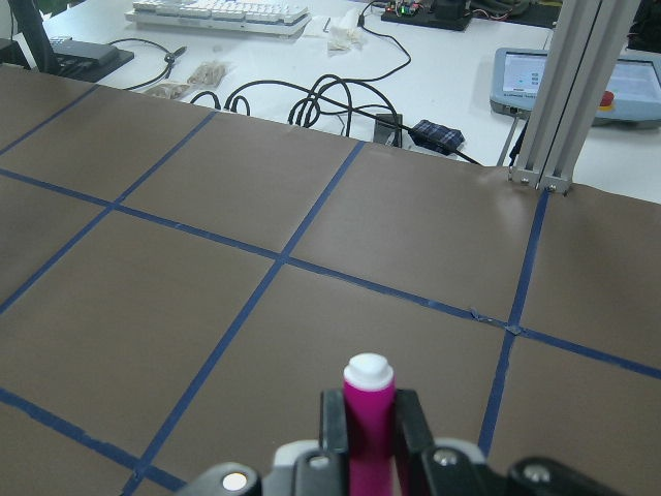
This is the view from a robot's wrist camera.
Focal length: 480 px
Q: how far away is the point at column 238, row 37 from the camera in this shot
Tell me briefly.
A: About 108 centimetres.
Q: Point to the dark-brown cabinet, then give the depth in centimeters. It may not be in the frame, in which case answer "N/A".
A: N/A
